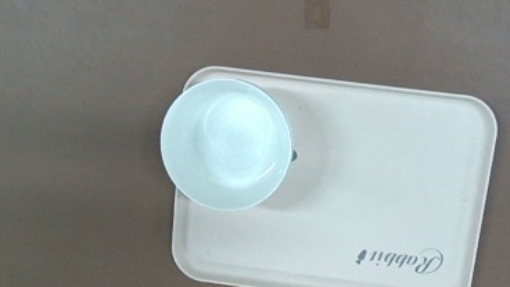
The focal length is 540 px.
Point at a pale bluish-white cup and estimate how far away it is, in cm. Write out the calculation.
Position in the image: (226, 146)
Endpoints: (226, 79), (226, 210)
Apparent span = 210 - 79 = 131 px
Physical span ≈ 12.0 cm
Distance = focal length · physical span / apparent span = 540 · 12.0 / 131 = 49.5 cm
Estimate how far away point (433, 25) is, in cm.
50.9
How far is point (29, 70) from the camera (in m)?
0.54
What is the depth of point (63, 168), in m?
0.56
